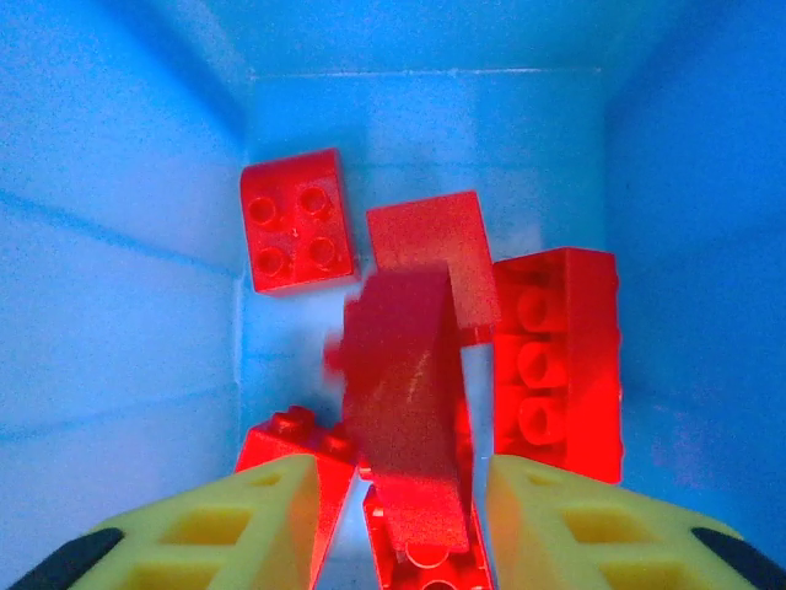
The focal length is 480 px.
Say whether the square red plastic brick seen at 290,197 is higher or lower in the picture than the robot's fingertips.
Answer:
In the picture, the square red plastic brick seen at 290,197 appears higher than the robot's fingertips.
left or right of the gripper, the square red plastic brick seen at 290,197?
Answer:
From what I can see, left.
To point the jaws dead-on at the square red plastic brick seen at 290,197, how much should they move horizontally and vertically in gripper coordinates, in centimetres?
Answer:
The sideways and vertical offset from the gripper's axis to the square red plastic brick seen at 290,197 is 3.4 cm left and 3.4 cm up.
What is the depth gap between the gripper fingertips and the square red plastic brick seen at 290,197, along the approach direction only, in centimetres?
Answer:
The square red plastic brick seen at 290,197 is 8.1 cm ahead.
